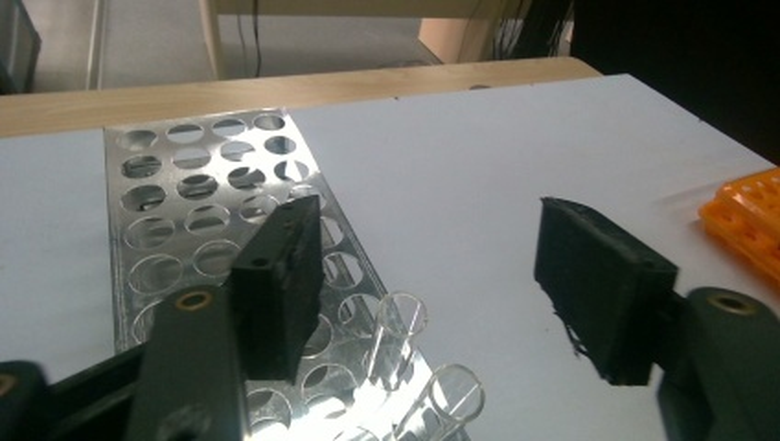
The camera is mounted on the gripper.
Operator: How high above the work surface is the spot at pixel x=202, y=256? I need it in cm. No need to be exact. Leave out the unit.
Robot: 7
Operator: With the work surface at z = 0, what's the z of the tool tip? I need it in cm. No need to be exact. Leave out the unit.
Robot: 14
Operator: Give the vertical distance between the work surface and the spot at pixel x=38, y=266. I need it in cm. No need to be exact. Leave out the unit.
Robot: 0
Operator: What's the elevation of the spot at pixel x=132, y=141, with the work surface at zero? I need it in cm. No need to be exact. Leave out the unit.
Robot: 7
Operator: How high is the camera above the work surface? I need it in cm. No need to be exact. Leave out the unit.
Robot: 22
